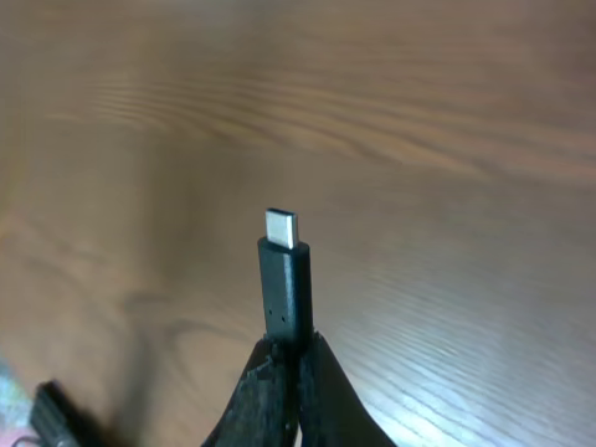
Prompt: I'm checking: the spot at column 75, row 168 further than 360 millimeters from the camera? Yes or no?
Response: yes

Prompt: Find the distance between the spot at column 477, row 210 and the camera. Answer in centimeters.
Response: 26.3 centimeters

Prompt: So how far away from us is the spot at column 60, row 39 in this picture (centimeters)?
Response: 69.2 centimeters

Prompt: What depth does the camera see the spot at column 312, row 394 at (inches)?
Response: 2.6 inches

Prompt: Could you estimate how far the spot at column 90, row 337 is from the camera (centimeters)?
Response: 52.3 centimeters

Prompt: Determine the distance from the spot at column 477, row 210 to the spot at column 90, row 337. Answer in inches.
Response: 19.6 inches

